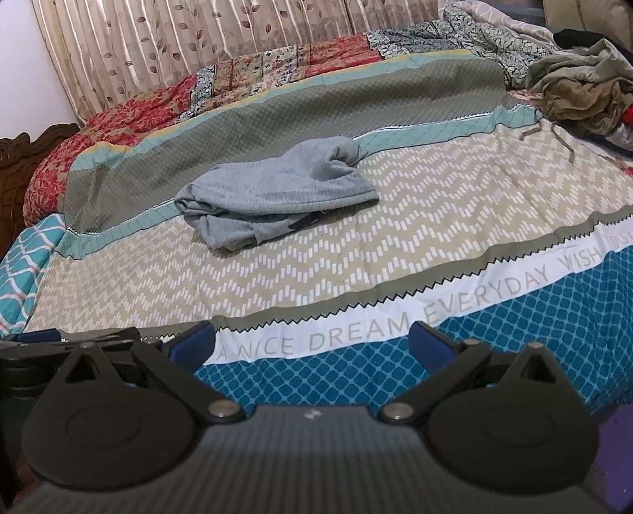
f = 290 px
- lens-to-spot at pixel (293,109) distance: 60.3 centimetres
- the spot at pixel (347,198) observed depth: 35.7 centimetres
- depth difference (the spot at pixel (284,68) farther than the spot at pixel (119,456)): 84.4 centimetres
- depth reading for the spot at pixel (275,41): 102.2 centimetres
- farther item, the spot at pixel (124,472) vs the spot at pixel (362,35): the spot at pixel (362,35)
